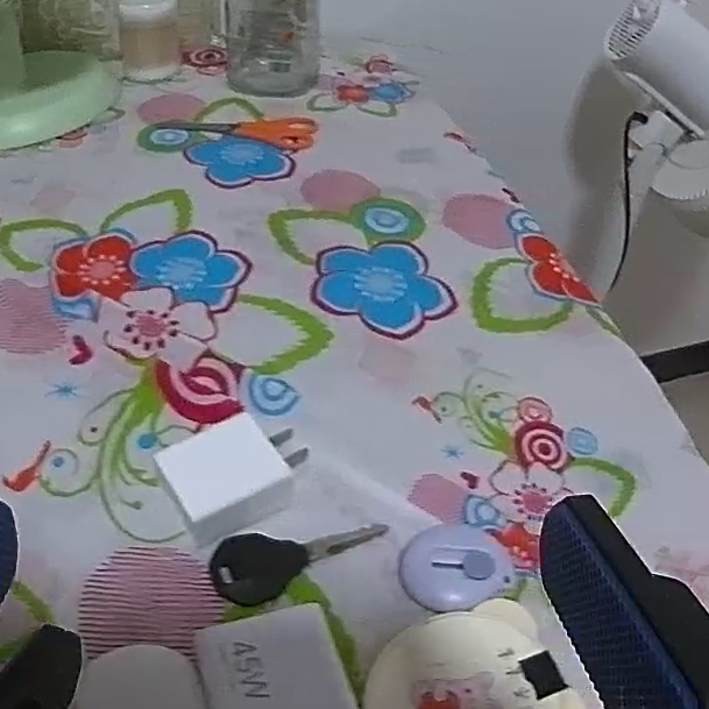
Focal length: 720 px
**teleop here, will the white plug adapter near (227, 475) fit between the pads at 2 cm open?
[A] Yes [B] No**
B

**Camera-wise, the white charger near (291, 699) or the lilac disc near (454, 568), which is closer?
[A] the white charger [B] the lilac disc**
A

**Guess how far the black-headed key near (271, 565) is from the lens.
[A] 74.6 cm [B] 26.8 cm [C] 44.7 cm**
B

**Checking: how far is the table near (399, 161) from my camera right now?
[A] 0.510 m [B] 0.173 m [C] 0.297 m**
A

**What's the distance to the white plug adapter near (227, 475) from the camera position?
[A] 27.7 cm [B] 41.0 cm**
A

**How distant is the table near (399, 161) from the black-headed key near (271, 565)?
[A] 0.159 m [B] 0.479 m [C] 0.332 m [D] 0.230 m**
C

